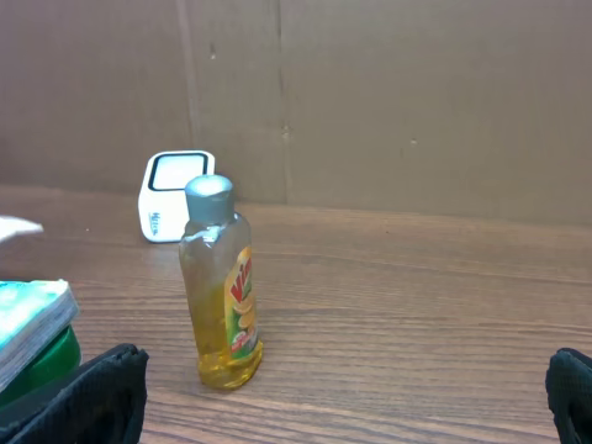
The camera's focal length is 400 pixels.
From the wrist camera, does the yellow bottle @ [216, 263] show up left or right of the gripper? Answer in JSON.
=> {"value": "left"}
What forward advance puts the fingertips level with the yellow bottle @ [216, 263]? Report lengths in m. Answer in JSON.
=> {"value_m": 0.165}
